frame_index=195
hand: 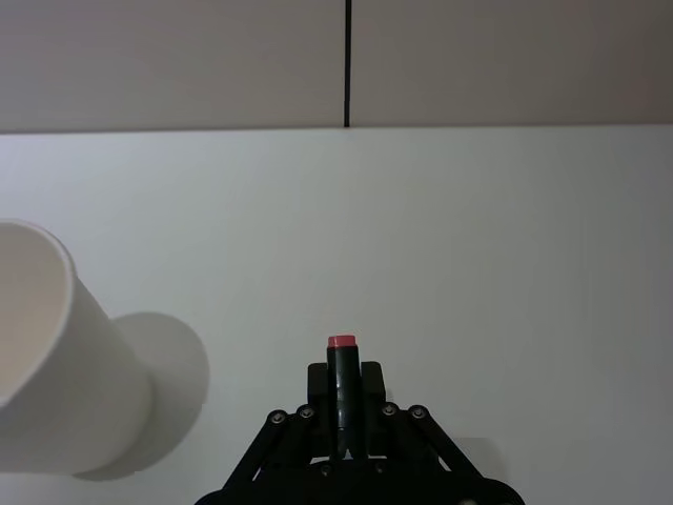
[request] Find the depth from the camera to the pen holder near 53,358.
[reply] 13.4 cm
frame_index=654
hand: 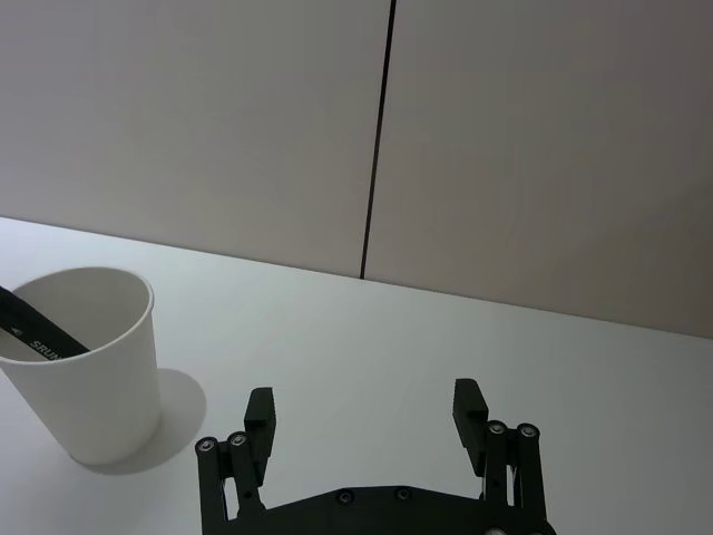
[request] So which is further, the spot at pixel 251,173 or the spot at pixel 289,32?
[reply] The spot at pixel 251,173
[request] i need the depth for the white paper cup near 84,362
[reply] 23.1 cm
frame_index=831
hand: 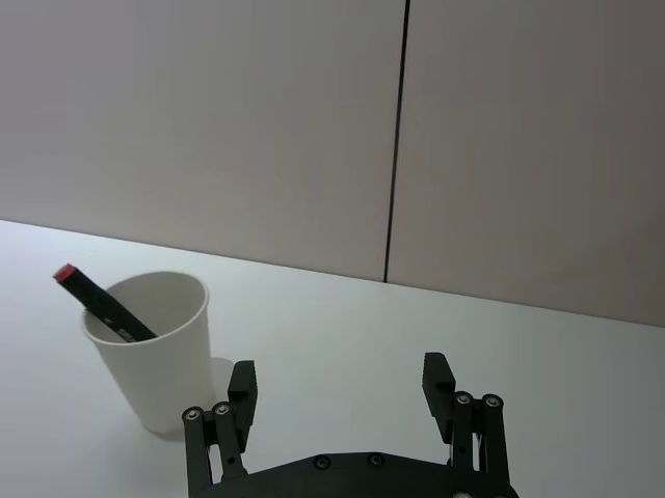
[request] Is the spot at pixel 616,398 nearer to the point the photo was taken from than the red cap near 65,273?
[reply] No
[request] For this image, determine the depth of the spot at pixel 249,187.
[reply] 50.5 cm
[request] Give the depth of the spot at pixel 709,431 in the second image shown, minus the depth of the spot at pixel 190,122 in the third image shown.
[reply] -11.9 cm
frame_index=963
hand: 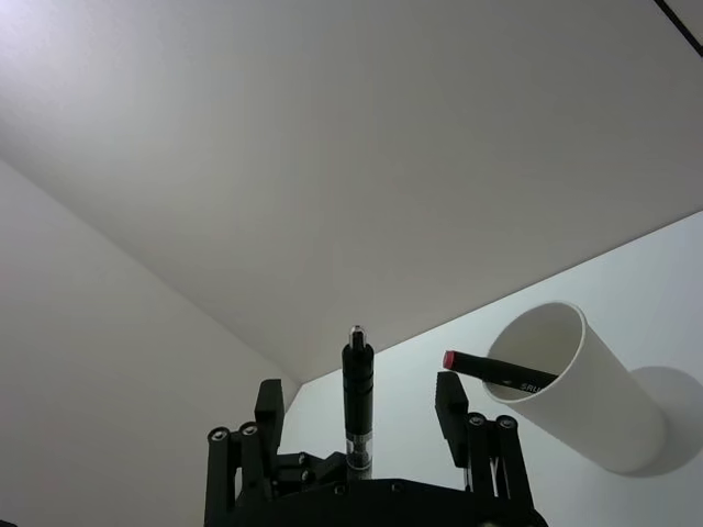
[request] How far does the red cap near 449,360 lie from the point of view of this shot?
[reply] 32.2 cm
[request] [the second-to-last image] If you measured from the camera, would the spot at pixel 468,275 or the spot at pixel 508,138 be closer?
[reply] The spot at pixel 508,138
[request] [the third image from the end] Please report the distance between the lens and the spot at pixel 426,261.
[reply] 46.6 cm
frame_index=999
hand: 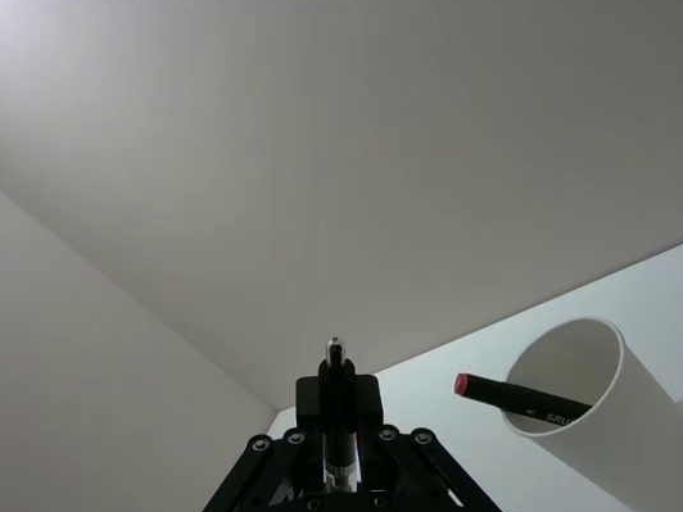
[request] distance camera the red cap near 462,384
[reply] 32.6 cm
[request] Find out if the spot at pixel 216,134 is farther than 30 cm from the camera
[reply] Yes
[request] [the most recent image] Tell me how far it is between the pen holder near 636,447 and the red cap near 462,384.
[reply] 9.8 cm
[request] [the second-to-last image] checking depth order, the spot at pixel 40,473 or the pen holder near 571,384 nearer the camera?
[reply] The pen holder near 571,384
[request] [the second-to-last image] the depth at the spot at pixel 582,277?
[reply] 50.2 cm
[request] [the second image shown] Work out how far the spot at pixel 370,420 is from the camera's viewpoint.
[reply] 34.8 cm
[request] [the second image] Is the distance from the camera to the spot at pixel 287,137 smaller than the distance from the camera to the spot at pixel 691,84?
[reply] No
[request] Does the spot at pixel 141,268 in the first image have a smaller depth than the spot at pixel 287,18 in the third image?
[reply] Yes
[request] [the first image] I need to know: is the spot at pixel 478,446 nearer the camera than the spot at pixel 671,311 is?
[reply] Yes
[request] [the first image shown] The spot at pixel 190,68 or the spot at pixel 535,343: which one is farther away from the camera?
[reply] The spot at pixel 190,68
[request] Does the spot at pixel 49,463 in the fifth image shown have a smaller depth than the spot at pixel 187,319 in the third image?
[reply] No
